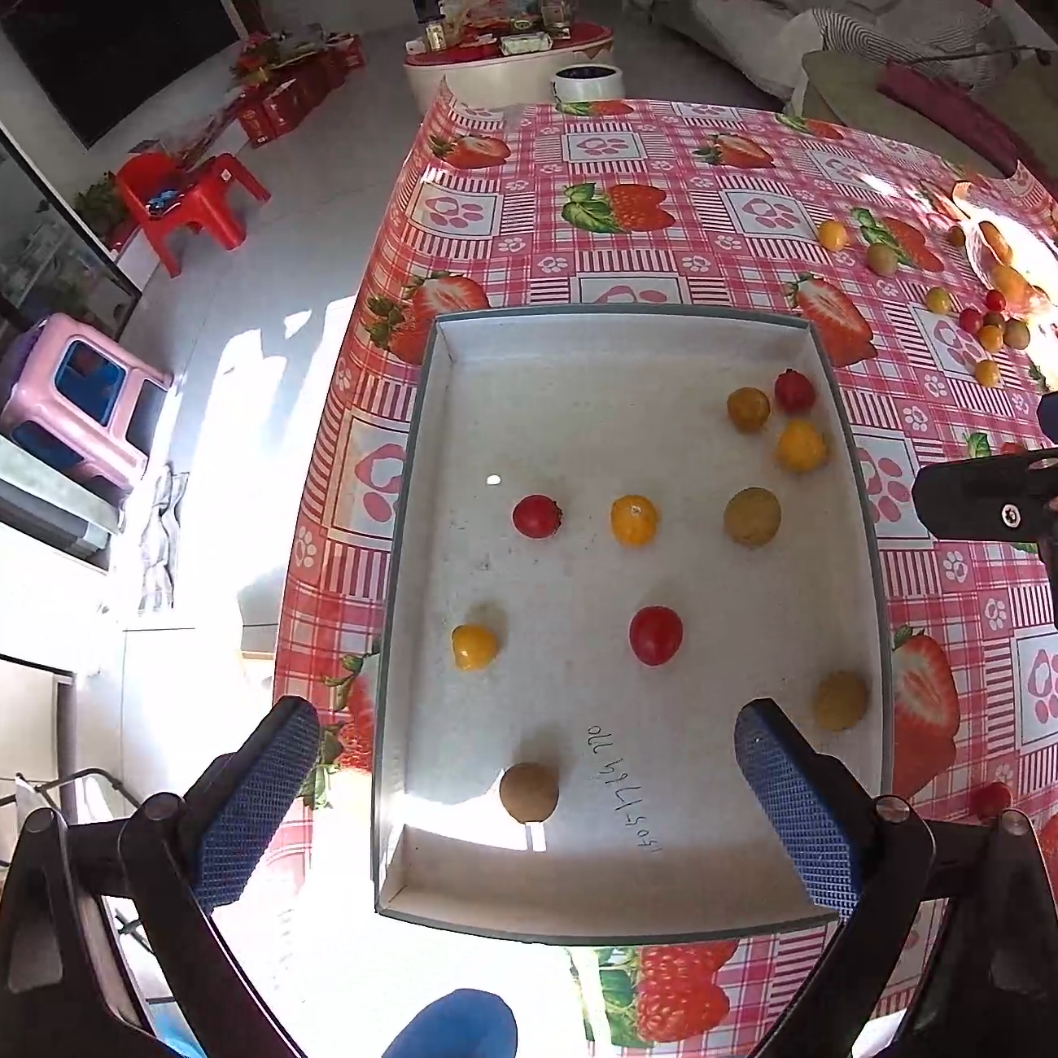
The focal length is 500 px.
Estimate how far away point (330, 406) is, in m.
0.22
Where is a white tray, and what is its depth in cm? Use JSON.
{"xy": [585, 405], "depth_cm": 25.0}
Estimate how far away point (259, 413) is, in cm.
101.2
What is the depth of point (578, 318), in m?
0.24
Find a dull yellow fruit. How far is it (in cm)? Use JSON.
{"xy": [843, 696], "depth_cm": 17.3}
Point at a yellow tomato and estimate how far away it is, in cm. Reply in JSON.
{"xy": [635, 516], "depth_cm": 20.7}
